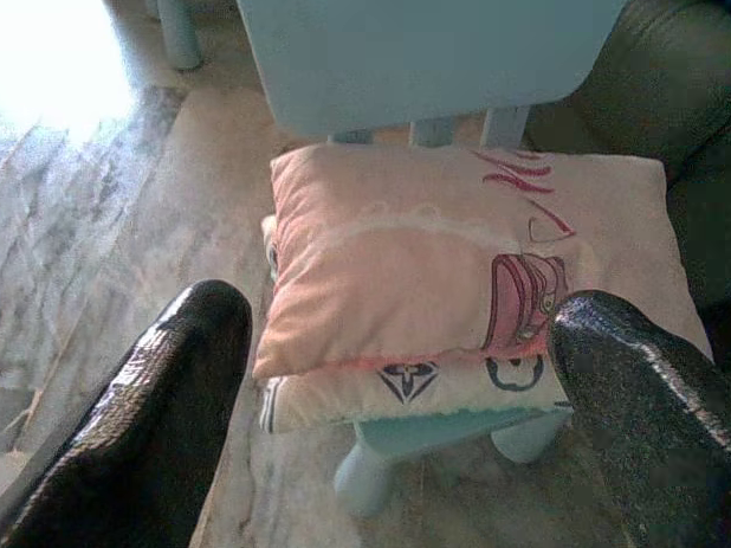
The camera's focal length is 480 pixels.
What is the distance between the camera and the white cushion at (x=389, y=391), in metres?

0.401m

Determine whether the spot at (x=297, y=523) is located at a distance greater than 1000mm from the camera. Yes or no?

No

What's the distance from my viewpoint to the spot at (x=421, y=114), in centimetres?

47.2cm

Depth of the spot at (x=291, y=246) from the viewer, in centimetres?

41.1cm

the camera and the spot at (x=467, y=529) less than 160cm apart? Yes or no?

Yes

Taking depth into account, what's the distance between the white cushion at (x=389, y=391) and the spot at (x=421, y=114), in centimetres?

26.6cm

